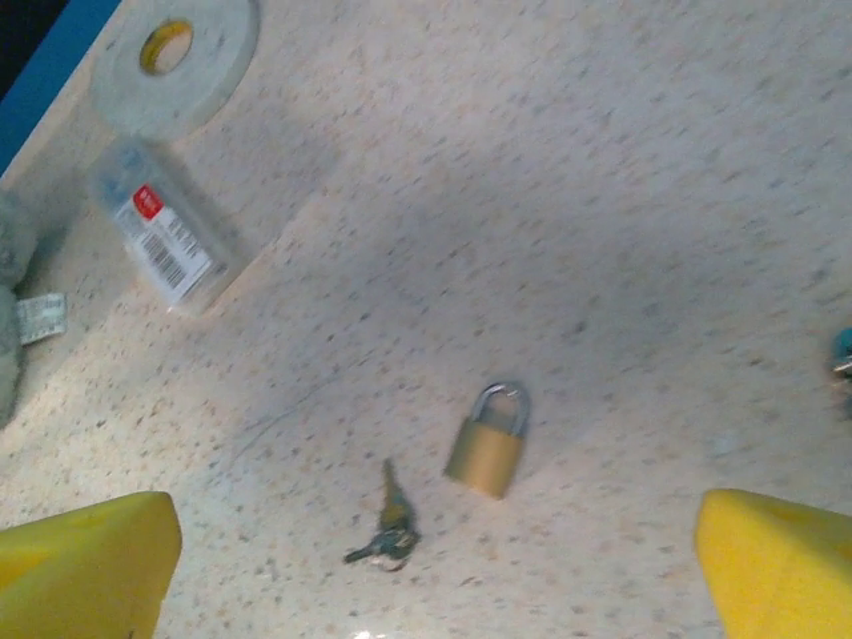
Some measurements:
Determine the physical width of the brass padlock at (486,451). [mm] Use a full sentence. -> The width across the brass padlock at (486,451) works out to 24 mm.
